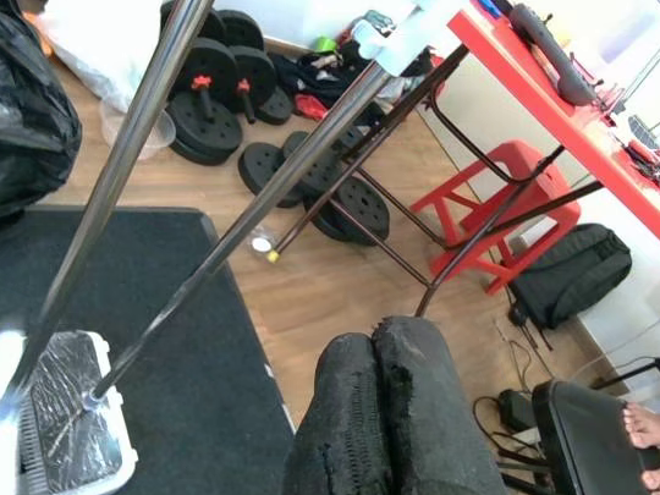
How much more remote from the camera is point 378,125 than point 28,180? about 532 millimetres
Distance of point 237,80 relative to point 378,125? about 378 millimetres
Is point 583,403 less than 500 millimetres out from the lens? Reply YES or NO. NO
